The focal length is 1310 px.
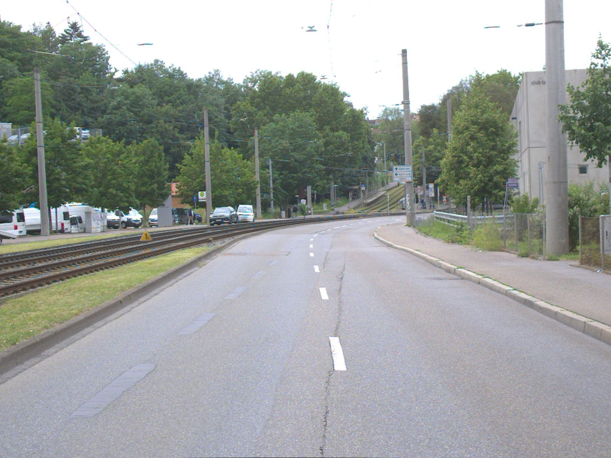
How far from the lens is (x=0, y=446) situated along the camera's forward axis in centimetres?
828

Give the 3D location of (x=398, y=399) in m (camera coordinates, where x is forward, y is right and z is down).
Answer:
(10.34, 0.73, 1.34)

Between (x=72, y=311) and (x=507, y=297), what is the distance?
723 centimetres

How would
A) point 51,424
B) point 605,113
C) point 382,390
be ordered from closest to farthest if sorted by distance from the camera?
point 51,424, point 382,390, point 605,113

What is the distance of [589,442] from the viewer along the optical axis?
28.1ft

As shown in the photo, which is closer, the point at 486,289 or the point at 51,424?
the point at 51,424

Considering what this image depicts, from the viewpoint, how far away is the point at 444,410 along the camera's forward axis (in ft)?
32.3

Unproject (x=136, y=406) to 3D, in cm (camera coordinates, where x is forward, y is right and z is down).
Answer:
(996, -129, 135)

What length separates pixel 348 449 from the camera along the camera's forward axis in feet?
26.9

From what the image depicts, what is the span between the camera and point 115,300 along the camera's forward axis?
749 inches

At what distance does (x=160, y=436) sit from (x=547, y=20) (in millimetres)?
27253

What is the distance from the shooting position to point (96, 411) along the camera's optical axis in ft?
31.7

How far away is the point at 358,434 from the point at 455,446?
2.28 feet

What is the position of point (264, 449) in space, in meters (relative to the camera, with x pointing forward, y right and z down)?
(8.21, -0.26, 1.38)

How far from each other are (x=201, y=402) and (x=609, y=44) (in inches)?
954

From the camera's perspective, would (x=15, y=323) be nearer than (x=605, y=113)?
Yes

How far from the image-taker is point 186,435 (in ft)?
28.6

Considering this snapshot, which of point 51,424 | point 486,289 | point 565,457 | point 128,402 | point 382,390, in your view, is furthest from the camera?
point 486,289

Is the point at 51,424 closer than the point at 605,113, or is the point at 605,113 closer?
the point at 51,424

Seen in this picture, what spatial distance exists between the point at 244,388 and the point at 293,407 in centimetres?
123

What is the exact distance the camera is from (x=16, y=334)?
568 inches

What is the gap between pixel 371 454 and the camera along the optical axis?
8.04 m

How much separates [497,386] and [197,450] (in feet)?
12.2
